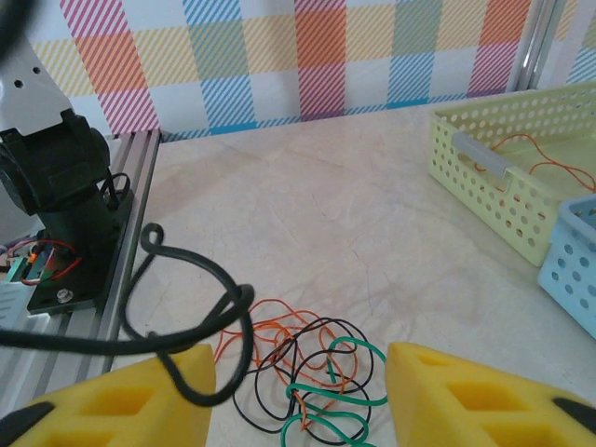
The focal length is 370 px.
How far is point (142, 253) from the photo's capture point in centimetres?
40.0

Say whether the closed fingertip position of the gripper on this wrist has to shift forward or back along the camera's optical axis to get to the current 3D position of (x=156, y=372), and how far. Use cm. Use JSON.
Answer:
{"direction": "back", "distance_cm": 1.8}

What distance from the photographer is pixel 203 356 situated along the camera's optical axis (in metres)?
0.085

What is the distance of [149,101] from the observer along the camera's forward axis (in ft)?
2.079

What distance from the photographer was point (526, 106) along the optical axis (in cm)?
47.0

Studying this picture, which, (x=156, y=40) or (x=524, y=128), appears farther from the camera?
(x=156, y=40)

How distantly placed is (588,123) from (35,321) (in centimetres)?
71.2

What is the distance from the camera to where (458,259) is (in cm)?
35.8

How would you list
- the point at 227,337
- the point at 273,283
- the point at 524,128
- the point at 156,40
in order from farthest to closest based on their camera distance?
the point at 156,40 > the point at 524,128 > the point at 273,283 > the point at 227,337

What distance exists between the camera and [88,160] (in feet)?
1.095

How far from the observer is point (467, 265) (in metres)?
0.350

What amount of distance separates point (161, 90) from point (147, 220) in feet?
0.963

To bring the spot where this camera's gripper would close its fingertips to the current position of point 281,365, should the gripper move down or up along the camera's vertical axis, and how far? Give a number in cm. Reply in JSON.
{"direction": "down", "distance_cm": 7.4}

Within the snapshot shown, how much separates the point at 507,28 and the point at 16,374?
0.881 meters

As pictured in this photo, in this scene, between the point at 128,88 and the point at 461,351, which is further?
the point at 128,88

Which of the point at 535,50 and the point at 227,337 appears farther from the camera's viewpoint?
the point at 535,50

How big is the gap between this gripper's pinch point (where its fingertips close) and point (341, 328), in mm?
222

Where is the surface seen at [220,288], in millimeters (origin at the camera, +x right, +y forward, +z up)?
(-70, 350, -61)

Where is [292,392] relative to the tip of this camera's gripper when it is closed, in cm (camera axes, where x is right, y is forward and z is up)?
(-0.2, 14.9, -7.6)

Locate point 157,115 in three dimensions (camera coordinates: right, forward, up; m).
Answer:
(-0.243, 0.651, 0.196)

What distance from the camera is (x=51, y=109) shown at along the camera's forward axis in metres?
0.301

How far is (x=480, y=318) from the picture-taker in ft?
0.991

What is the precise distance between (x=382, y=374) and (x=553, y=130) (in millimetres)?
447

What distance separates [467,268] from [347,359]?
15.3cm

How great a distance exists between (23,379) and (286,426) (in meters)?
0.217

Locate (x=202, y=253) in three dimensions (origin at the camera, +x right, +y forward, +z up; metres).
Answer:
(-0.097, 0.391, -0.031)

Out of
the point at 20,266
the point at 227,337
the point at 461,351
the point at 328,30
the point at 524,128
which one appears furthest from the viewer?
the point at 328,30
